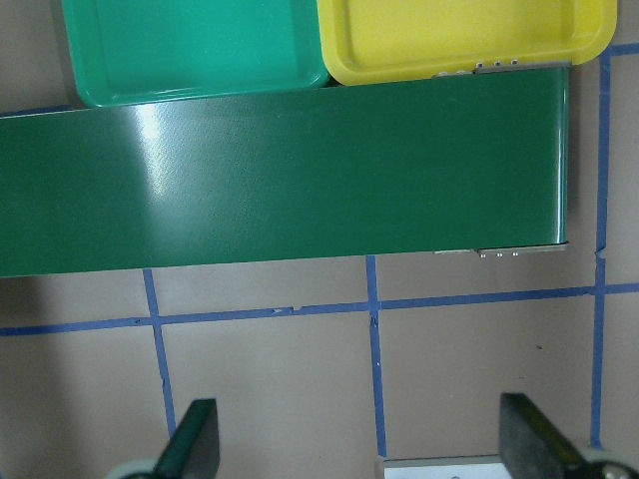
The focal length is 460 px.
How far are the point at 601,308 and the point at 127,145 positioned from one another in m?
0.51

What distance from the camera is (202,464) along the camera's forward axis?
0.416 feet

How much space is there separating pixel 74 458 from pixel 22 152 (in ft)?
1.27

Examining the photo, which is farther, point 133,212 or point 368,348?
point 368,348

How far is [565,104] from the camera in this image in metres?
0.39

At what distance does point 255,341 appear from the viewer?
52.7 centimetres

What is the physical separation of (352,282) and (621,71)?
0.34 meters

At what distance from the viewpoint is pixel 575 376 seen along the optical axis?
1.683ft

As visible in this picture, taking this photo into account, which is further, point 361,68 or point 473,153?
point 361,68

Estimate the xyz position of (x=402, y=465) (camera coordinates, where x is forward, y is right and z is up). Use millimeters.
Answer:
(542, 95, -264)

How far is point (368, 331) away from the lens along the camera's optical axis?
51.6 centimetres

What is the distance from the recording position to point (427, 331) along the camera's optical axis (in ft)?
1.68

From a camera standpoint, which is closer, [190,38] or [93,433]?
[190,38]

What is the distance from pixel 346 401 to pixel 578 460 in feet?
1.46

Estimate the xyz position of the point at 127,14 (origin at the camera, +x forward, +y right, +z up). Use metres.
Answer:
(0.462, -0.194, 0.225)

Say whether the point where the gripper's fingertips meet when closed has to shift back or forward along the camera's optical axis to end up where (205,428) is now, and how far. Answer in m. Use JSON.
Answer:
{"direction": "back", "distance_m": 0.031}

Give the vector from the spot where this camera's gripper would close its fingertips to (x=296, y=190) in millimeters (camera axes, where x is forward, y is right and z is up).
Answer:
(257, -35, 102)

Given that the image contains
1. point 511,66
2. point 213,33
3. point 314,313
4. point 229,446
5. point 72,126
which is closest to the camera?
point 511,66

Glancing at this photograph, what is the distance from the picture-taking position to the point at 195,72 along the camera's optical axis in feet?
1.54

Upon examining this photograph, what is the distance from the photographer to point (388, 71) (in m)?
0.43

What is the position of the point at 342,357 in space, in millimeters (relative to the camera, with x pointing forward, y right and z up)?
(524, 24, -133)

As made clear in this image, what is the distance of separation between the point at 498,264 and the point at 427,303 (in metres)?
0.09

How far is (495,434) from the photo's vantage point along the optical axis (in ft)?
1.75

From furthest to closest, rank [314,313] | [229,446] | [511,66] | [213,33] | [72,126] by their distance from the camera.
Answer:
[229,446], [314,313], [213,33], [72,126], [511,66]

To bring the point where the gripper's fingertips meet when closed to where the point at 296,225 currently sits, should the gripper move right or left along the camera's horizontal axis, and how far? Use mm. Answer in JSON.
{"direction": "left", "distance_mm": 35}

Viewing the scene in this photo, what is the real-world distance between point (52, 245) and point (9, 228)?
0.141 ft

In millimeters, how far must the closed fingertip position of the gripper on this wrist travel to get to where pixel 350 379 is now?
383
